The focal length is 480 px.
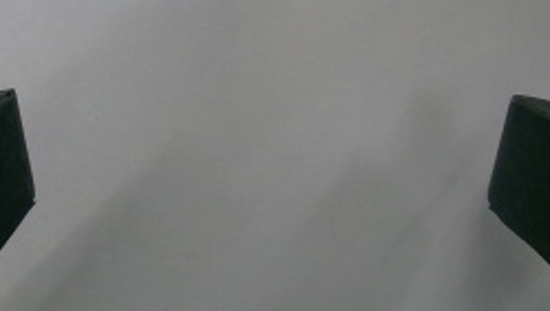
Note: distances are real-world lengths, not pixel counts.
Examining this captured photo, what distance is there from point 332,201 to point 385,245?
0.051ft

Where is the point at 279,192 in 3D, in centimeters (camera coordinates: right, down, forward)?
(0.1, 0.9, 12.0)

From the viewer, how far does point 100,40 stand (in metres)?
0.14

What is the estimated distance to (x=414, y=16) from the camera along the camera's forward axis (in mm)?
136

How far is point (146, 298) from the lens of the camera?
0.11 meters

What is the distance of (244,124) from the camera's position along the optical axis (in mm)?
126

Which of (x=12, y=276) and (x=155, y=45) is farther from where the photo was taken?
(x=155, y=45)

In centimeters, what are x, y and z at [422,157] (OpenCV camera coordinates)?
(3.6, 0.0, 12.3)

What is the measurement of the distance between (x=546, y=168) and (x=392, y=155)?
43 millimetres

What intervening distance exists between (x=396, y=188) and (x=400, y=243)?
1.3 cm

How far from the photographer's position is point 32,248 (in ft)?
0.38

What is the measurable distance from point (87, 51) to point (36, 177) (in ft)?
0.13

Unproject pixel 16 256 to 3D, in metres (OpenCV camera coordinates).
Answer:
(-0.064, 0.025, 0.114)

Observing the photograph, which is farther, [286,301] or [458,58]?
[458,58]

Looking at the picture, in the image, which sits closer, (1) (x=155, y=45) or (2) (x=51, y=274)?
(2) (x=51, y=274)

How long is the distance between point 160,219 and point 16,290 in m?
0.04

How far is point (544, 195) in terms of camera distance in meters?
0.08

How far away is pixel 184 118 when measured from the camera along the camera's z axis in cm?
12.6

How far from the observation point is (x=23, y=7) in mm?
139

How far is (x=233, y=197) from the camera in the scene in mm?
119
